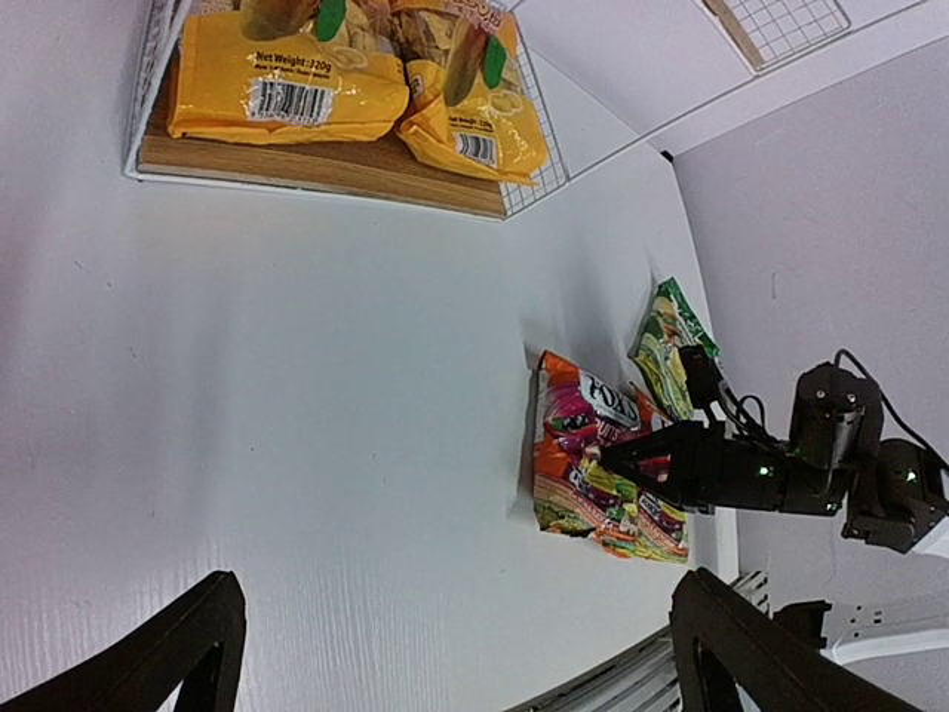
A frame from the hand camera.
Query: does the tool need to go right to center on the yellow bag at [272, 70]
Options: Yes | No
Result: No
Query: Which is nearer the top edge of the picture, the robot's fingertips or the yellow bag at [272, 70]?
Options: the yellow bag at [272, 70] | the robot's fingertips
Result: the yellow bag at [272, 70]
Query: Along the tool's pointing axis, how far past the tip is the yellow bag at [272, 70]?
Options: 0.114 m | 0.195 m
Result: 0.195 m
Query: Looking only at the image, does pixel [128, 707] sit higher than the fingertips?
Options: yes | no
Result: no
